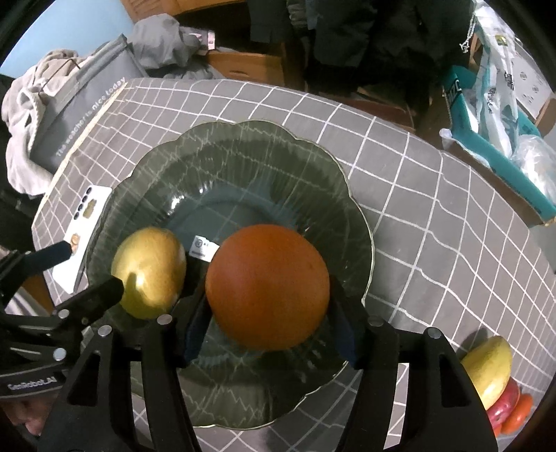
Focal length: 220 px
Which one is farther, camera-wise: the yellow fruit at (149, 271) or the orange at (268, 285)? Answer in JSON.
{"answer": "yellow fruit"}
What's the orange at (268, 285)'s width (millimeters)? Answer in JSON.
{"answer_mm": 53}
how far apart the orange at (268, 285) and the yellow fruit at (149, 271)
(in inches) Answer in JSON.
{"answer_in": 3.9}
